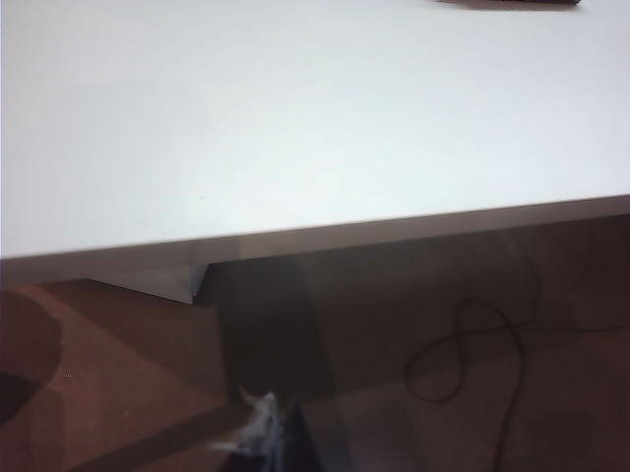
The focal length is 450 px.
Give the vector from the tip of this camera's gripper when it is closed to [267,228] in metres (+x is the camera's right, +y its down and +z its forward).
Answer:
(-0.019, -0.042, 0.132)

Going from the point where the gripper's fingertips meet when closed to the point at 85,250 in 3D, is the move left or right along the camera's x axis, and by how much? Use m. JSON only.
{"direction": "left", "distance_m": 0.097}

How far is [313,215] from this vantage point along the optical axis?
237 millimetres

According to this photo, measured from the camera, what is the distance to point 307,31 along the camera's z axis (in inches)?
13.14

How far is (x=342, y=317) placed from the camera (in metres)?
1.018

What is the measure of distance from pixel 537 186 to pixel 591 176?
0.156 feet

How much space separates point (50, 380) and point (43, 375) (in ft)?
0.055

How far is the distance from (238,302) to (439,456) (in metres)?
0.518

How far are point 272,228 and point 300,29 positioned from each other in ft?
0.601

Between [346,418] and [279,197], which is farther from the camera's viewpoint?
[346,418]

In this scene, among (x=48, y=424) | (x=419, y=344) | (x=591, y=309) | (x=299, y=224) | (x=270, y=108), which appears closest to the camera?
(x=299, y=224)

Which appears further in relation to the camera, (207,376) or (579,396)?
(579,396)

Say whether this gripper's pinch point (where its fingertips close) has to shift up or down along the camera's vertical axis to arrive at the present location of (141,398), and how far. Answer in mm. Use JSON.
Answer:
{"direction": "down", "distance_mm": 265}

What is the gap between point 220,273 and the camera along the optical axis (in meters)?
1.018

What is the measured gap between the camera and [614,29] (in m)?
0.443

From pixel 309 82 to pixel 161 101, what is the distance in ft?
0.316

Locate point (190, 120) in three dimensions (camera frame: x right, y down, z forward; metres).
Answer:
(-0.077, -0.068, 0.259)

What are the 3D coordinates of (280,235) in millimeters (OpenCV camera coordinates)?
(-22, -1, 230)

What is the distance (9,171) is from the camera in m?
0.216

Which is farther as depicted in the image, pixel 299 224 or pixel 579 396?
pixel 579 396

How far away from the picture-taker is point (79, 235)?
0.204m

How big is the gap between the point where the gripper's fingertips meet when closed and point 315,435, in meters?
0.843

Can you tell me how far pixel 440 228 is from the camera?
0.263 m

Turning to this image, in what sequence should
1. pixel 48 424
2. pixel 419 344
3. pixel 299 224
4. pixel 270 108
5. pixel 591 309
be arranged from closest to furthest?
pixel 299 224, pixel 270 108, pixel 48 424, pixel 419 344, pixel 591 309

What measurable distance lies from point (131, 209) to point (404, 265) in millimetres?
970

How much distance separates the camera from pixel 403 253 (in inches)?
45.74

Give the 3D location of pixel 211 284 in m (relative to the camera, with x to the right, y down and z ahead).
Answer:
(-0.250, 0.106, 0.996)
